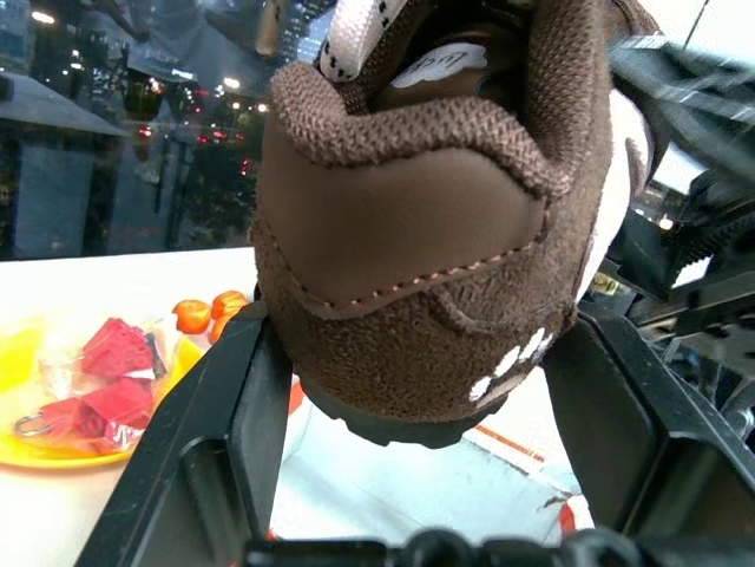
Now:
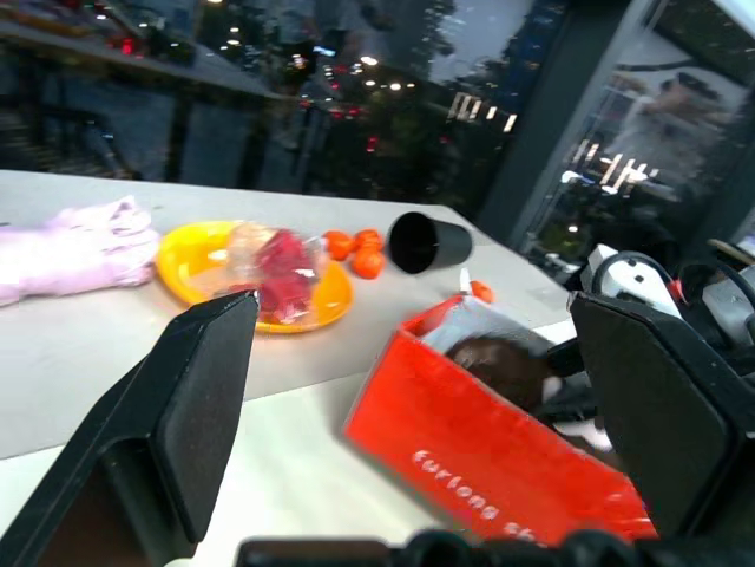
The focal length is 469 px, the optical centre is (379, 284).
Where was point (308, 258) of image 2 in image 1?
[149, 351]
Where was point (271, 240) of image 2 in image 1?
[98, 336]
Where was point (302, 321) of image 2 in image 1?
hidden
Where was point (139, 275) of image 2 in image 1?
out of view
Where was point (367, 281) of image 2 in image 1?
hidden
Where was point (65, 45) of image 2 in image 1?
out of view
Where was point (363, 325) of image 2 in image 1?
hidden
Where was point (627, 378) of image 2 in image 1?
on the gripper
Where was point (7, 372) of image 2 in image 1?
out of view
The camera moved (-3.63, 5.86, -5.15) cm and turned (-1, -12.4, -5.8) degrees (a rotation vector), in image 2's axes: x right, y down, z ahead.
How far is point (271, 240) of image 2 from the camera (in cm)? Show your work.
Match in image 1: (98, 336)
Lens distortion: small
Corrected for the turn = (98, 336) rotated by (1, 12.4, 5.8) degrees = (219, 302)
Shift in y = 302 - 240 = 62 px
Pixels from centre = 302 - 284 = 18 px
Depth = (focal length * move down - pixels from centre * move ahead) / shift = (469 * 5.86 - 18 * (-5.15)) / 62 = (2748.34 - (-92.7)) / 62 = 2841.04 / 62 = 45.8 cm
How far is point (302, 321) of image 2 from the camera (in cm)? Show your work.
Match in image 1: hidden, so can't triangulate
Depth by eye ≈ 41.3 cm
